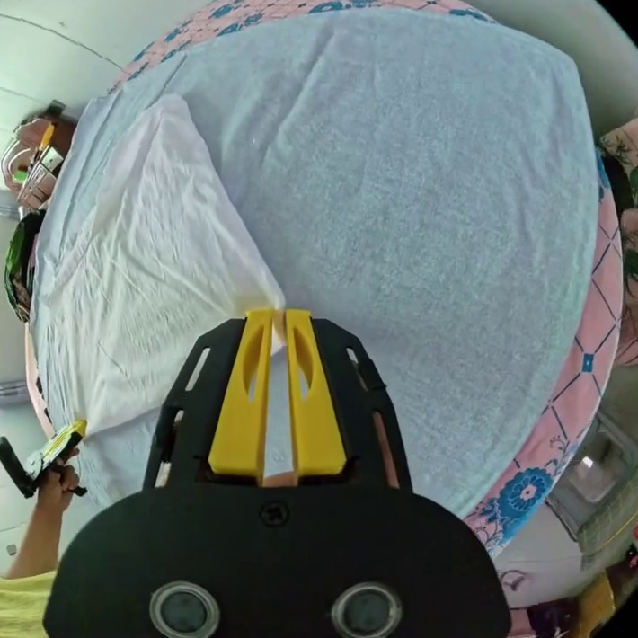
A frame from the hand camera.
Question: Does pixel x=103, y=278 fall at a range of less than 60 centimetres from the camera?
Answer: yep

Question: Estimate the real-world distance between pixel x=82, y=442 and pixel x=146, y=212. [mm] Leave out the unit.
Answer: 577

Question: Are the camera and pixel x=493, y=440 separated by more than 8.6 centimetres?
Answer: yep

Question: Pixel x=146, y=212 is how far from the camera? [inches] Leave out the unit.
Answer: 10.4

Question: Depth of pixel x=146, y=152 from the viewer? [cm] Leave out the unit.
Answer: 27.4

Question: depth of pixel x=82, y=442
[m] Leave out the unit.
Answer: 0.383

